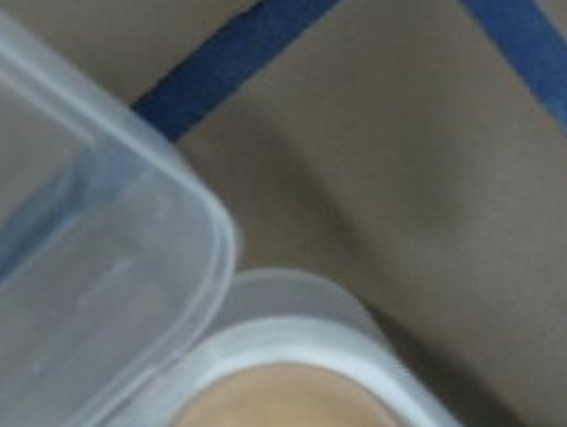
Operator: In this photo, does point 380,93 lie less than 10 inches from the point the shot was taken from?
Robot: yes
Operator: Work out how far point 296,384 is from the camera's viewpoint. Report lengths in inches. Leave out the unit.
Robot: 5.8
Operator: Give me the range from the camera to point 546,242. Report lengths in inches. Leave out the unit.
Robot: 7.5
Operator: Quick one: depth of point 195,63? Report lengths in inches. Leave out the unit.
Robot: 6.9
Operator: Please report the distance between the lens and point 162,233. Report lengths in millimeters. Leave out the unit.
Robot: 180
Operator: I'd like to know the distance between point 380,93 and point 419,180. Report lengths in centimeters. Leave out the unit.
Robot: 1.8
